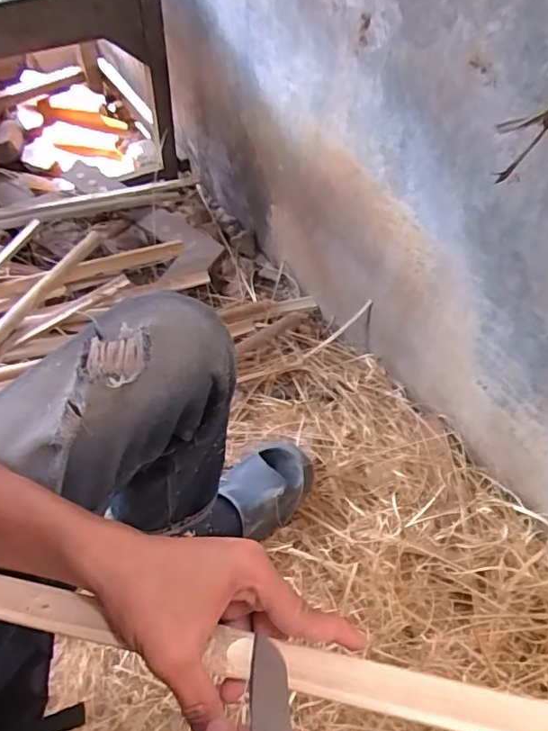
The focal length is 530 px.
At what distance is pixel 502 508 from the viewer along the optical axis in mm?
792

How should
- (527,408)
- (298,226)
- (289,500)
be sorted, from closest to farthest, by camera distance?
(527,408)
(289,500)
(298,226)

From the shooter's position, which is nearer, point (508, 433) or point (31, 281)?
point (508, 433)

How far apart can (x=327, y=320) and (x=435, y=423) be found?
31.1cm

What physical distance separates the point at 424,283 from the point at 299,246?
33.7 cm

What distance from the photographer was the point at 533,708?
0.259 m

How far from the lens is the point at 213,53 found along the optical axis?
3.323 feet

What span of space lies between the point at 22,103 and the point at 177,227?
0.588 meters

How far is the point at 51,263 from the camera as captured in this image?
1.122 m

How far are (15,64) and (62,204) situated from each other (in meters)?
0.516

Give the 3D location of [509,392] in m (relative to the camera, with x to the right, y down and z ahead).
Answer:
(0.336, 0.046, 0.730)

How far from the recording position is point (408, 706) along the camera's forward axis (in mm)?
261

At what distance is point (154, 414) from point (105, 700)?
496 millimetres

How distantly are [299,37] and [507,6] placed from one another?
0.359 m

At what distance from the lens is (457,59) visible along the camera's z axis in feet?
1.922

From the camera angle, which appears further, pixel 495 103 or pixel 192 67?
pixel 192 67

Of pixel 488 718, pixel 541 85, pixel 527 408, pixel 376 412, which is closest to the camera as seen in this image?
pixel 488 718

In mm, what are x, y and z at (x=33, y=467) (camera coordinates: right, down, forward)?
(-184, 84, 410)

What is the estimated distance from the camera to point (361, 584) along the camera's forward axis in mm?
748

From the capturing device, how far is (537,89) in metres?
0.527

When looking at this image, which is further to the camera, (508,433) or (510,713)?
(508,433)

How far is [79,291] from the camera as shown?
1.073 meters

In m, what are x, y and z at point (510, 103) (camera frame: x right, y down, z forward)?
(0.241, -0.254, 0.558)
